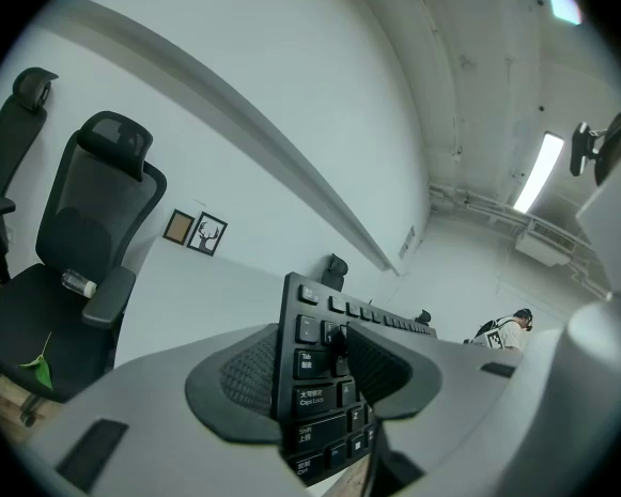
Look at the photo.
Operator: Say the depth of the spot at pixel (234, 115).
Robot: Around 22.4 in.
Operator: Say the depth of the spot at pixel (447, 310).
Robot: Around 78.1 in.
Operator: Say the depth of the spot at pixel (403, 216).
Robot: Around 70.2 in.
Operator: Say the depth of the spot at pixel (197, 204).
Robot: Around 25.5 in.
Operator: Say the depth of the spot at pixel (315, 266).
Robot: Around 52.3 in.
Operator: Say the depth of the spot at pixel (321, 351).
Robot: Around 3.8 in.
